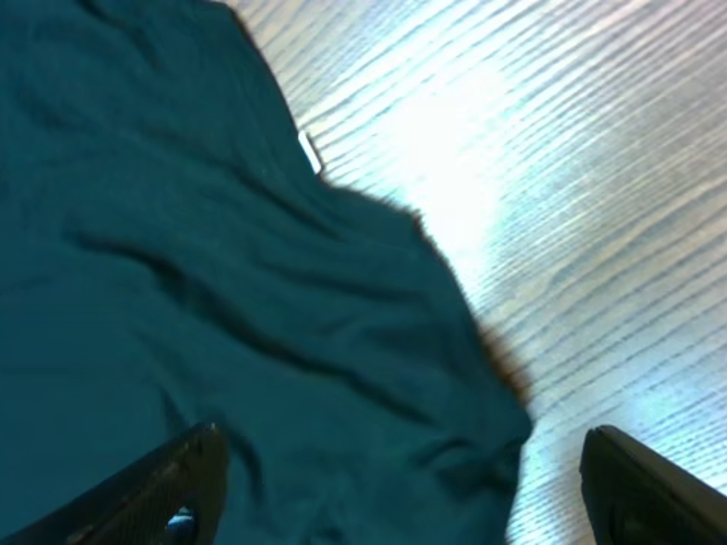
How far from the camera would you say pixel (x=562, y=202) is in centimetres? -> Depth: 26.6 centimetres.
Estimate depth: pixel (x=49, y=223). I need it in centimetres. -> Its depth is about 37.3 centimetres.
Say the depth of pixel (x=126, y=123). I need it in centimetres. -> Its depth is about 33.9 centimetres.
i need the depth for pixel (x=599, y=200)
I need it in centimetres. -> 26.1 centimetres or so.
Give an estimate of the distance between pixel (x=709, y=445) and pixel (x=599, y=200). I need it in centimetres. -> My estimate is 15.3 centimetres.
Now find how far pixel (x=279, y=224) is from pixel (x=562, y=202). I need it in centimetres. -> 17.3 centimetres or so.
